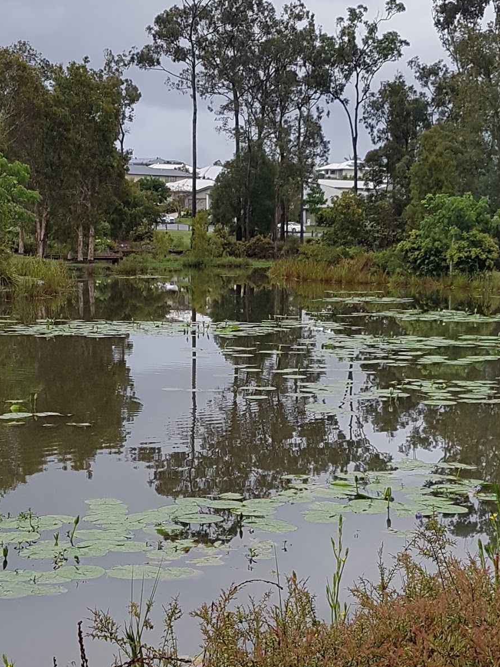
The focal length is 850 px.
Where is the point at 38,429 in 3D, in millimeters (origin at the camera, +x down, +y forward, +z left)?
(739, 6522, 1627)

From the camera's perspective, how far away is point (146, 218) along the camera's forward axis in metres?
46.3

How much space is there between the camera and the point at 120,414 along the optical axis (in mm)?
7239

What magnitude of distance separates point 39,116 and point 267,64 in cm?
1317

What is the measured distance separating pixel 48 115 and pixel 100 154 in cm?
293

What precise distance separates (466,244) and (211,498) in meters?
20.6

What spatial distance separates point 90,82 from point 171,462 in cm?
3275

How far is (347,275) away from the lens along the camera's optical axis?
94.6 feet

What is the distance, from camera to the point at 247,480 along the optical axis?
5241mm

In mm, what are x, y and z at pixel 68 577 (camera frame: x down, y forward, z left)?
(1055, 3650, 783)

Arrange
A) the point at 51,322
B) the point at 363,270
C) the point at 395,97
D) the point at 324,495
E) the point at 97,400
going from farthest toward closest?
the point at 395,97 → the point at 363,270 → the point at 51,322 → the point at 97,400 → the point at 324,495

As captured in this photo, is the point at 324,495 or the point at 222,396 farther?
the point at 222,396

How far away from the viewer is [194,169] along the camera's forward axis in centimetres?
4247

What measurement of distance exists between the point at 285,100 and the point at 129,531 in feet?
136

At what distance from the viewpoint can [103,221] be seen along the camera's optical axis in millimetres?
43571

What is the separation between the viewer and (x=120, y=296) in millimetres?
22234

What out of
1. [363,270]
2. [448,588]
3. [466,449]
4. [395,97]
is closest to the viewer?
[448,588]

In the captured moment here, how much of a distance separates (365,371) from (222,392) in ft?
6.60

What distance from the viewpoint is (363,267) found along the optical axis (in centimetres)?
2931

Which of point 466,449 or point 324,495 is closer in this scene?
point 324,495

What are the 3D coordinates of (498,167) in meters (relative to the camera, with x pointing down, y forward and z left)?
(-5.85, 30.01, -8.76)

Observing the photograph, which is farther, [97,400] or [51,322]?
[51,322]

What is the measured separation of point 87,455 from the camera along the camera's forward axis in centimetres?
585
